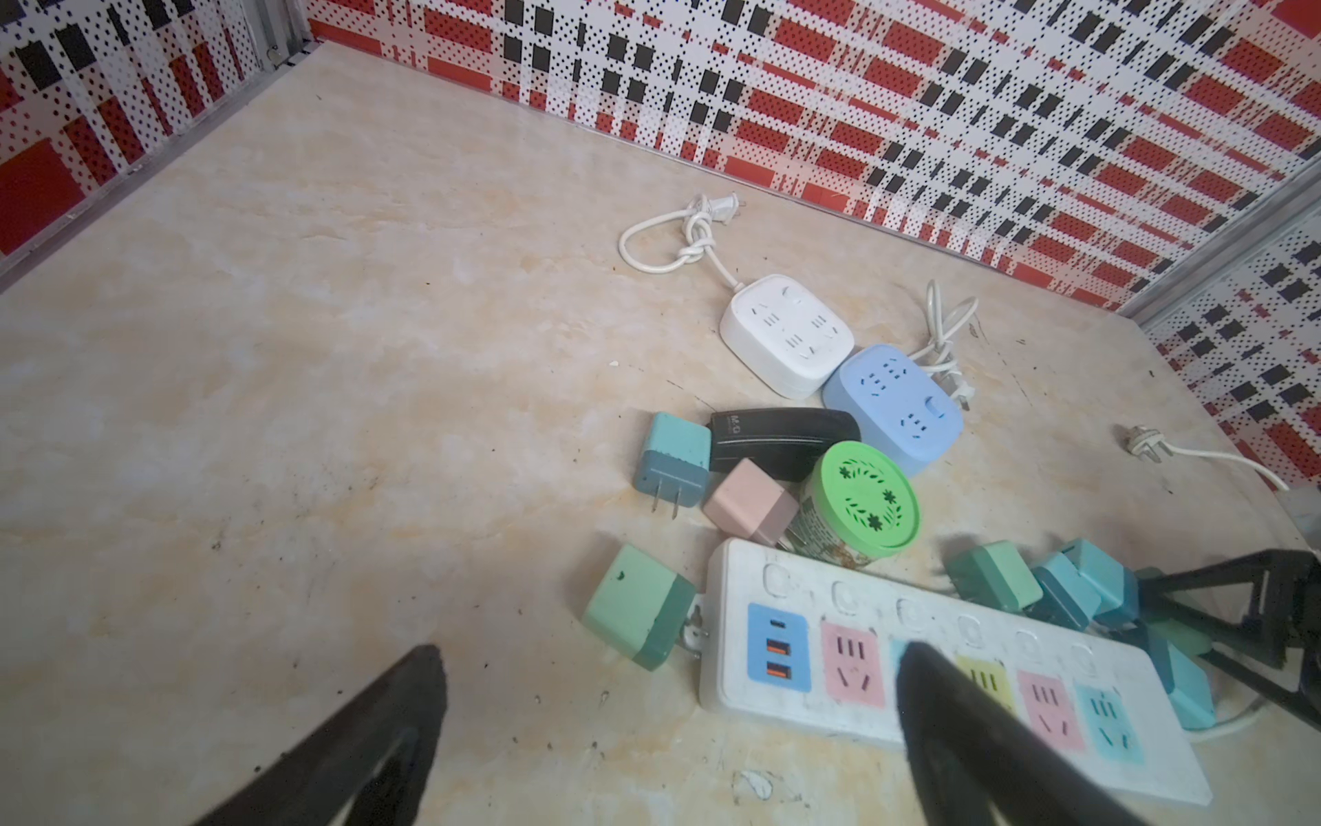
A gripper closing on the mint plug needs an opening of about 4.6 cm.
